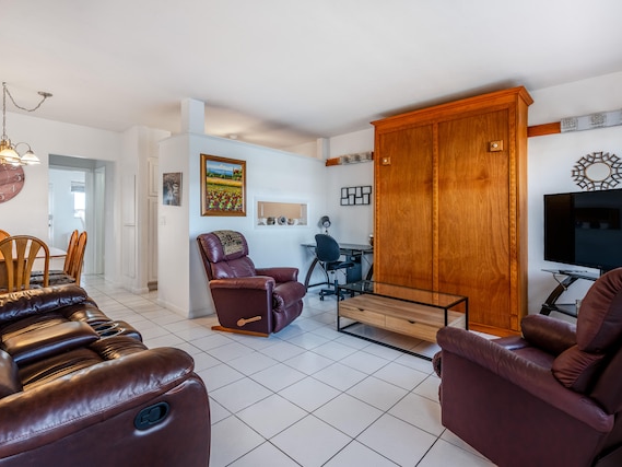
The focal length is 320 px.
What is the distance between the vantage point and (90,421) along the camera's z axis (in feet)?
3.00

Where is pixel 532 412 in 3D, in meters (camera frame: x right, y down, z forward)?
(0.91, 0.74, 1.30)

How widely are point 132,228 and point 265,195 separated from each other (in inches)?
90.5

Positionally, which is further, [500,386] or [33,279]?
[33,279]

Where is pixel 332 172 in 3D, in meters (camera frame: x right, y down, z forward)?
(0.39, -1.08, 5.64)

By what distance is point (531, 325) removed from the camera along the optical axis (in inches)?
74.3

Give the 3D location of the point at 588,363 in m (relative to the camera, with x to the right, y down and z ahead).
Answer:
(1.00, 0.47, 1.14)

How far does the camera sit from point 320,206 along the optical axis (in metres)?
5.63

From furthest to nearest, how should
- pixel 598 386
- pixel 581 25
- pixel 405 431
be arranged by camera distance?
1. pixel 581 25
2. pixel 405 431
3. pixel 598 386

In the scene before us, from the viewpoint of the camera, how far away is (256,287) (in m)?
3.12

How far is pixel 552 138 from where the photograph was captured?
3321 millimetres

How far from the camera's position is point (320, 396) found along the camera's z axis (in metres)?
2.16

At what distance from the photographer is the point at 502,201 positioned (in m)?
3.28

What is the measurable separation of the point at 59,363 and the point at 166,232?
2.81 meters

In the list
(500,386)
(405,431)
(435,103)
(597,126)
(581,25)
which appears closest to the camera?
(500,386)

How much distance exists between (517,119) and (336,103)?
199 cm

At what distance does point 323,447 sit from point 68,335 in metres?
1.50

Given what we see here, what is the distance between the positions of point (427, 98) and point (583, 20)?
162 cm

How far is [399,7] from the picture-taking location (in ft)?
7.09

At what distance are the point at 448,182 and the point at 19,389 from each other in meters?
3.79

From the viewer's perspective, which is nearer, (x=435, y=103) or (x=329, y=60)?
(x=329, y=60)

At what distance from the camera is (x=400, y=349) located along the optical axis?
115 inches

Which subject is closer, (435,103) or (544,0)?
(544,0)
